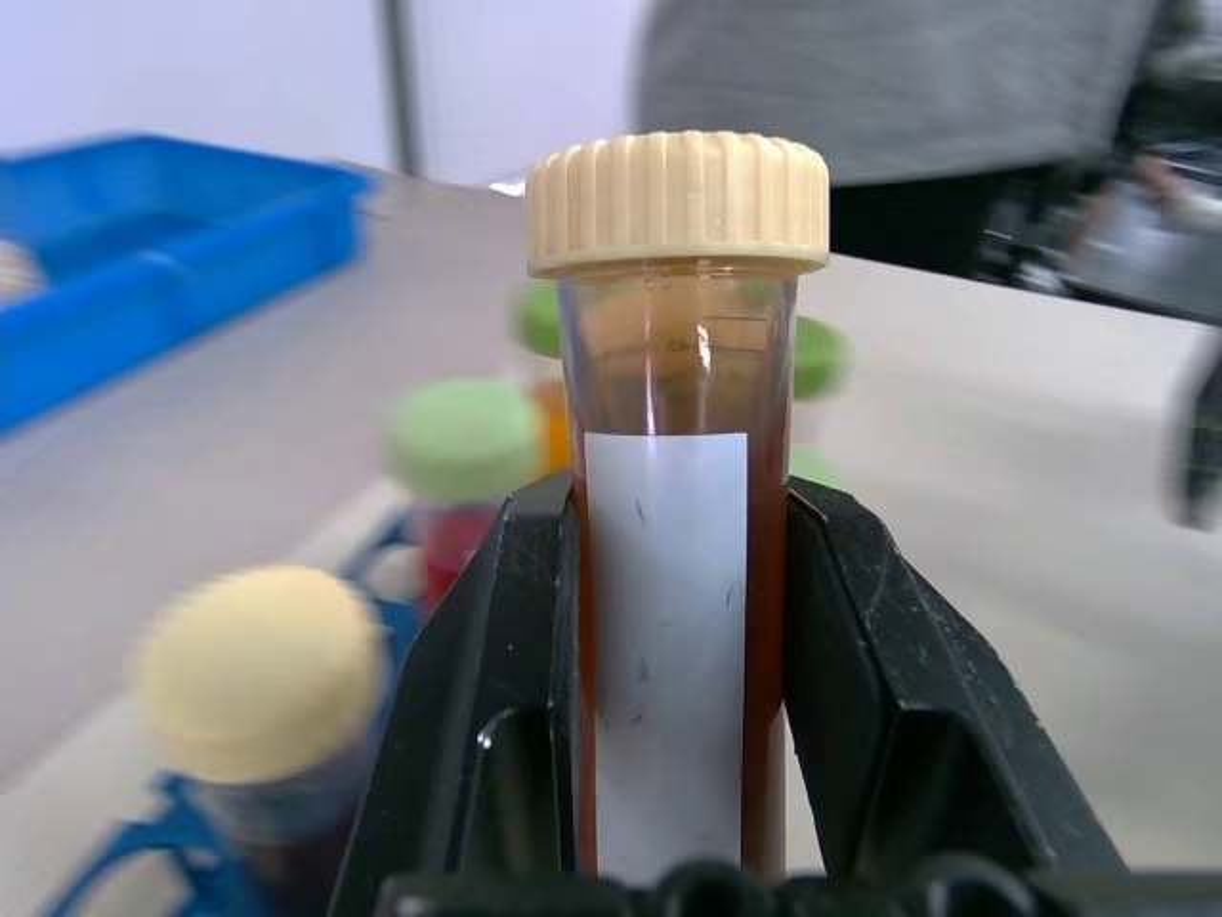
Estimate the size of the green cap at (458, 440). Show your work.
Actual span ≈ 3.6 cm
Edges: (388, 440), (541, 440)
Apparent span = 541 - 388 = 153 px
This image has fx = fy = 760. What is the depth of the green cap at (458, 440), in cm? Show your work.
Depth = focal length · actual span / apparent span = 760 · 3.6 / 153 = 17.9 cm
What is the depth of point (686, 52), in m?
0.815
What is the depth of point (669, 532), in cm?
7.7
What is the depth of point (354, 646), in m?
0.119
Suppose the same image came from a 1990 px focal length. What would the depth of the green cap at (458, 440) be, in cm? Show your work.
Depth = focal length · actual span / apparent span = 1990 · 3.6 / 153 = 46.8 cm
